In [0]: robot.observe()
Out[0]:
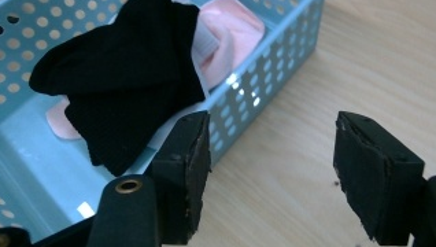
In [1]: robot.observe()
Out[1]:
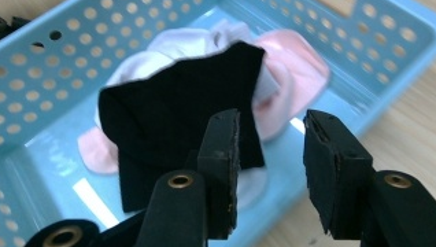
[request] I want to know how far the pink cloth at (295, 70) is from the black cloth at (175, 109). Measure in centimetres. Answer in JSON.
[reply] {"estimate_cm": 10.2}
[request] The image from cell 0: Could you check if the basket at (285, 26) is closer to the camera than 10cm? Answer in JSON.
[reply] {"estimate": false}
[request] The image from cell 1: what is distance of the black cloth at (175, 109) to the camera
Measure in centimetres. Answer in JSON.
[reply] {"estimate_cm": 22.1}
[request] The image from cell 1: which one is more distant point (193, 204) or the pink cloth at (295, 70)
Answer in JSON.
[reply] {"estimate": "pink cloth at (295, 70)"}
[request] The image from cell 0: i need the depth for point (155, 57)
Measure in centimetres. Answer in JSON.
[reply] {"estimate_cm": 23.1}
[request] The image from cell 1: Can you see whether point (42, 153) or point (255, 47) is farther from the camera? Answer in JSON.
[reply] {"estimate": "point (42, 153)"}
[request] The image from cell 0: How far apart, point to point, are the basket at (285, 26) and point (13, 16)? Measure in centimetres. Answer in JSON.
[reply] {"estimate_cm": 22.7}
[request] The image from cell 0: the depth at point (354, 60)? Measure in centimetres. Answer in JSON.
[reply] {"estimate_cm": 25.4}
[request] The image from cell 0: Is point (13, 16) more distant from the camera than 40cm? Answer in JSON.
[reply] {"estimate": false}
